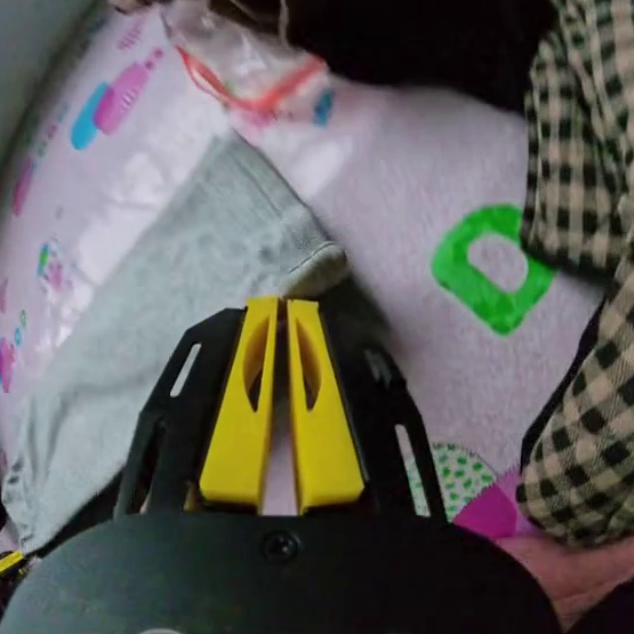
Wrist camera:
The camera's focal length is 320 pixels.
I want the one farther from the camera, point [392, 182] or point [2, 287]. Point [2, 287]
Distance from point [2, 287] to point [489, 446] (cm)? About 111.0 centimeters
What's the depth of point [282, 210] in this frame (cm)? About 30.8 centimeters
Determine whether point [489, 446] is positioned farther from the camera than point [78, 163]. Nope
